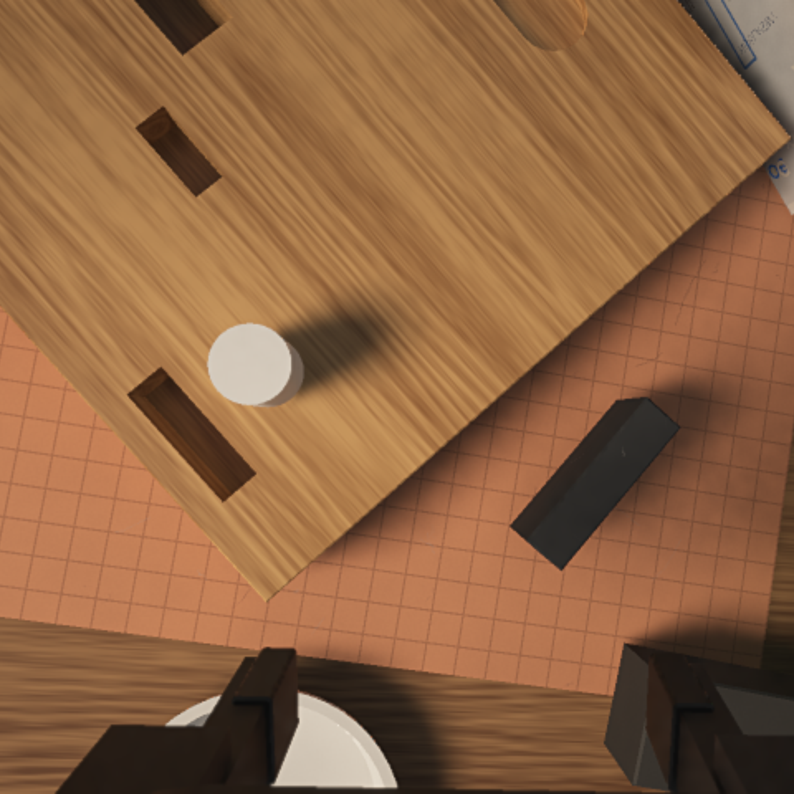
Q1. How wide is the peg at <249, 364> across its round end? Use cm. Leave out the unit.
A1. 2.0

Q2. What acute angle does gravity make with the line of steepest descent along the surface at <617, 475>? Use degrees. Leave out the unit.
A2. 90

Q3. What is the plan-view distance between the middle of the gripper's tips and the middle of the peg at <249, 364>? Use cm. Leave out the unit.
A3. 8.5

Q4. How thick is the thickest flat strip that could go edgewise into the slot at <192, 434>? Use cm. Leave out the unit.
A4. 1.2

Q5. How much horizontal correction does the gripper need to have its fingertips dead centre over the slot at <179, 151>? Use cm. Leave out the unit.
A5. 14.9

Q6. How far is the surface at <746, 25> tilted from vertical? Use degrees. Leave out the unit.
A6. 0

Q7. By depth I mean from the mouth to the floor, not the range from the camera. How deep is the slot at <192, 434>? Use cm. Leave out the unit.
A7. 1.5

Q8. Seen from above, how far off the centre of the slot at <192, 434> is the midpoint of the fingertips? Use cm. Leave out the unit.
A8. 8.7

